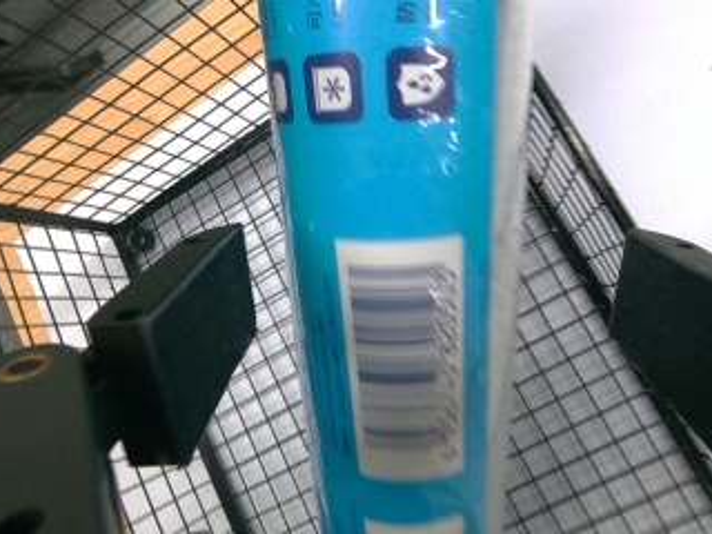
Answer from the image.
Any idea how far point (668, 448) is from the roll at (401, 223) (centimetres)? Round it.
18 cm

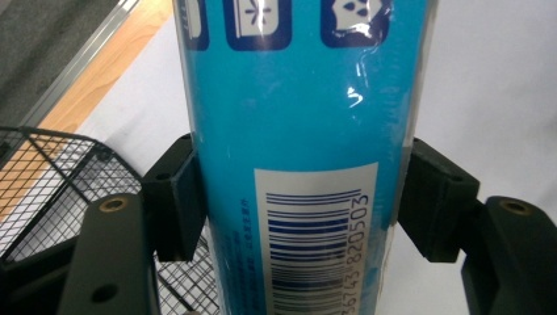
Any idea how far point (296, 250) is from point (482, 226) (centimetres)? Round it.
5 cm

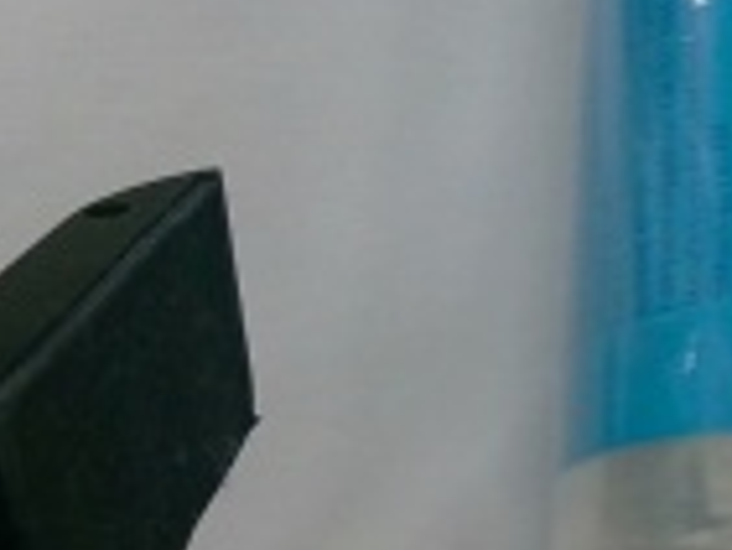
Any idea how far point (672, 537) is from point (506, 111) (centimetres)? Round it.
9 cm

